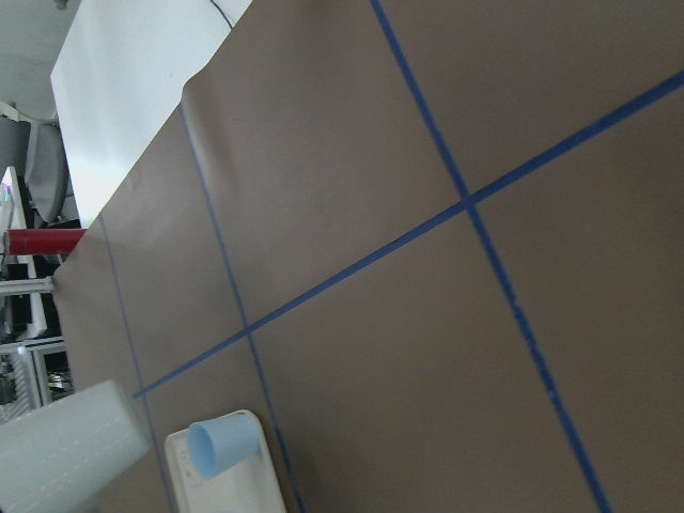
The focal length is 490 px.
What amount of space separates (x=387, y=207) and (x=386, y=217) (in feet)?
0.034

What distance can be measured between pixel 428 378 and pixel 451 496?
0.117m

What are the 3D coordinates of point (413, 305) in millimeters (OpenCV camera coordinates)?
(73, 52, 516)

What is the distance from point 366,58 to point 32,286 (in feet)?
3.831

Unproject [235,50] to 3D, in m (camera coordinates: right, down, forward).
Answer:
(-0.154, -0.291, 0.705)

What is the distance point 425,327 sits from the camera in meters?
0.506

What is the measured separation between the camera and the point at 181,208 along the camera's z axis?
0.836 m

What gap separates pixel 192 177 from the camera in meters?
0.806

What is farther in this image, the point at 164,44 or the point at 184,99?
the point at 164,44

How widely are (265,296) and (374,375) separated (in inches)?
8.28

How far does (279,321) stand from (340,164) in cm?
23.3

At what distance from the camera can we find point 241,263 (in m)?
0.726

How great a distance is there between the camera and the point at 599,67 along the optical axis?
0.382 meters

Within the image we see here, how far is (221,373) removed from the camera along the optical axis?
77.8 centimetres

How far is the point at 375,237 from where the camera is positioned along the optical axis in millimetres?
546

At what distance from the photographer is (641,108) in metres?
0.364

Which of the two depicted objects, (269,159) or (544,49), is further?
(269,159)

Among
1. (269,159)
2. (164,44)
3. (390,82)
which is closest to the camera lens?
(390,82)

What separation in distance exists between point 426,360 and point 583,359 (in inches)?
6.05

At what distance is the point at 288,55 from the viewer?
0.628 m

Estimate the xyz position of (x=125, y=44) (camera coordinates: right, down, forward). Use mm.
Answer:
(-523, -506, 1185)

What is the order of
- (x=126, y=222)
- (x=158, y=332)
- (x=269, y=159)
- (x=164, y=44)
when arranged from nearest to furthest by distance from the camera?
(x=269, y=159) → (x=158, y=332) → (x=126, y=222) → (x=164, y=44)

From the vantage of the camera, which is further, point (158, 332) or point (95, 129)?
point (95, 129)
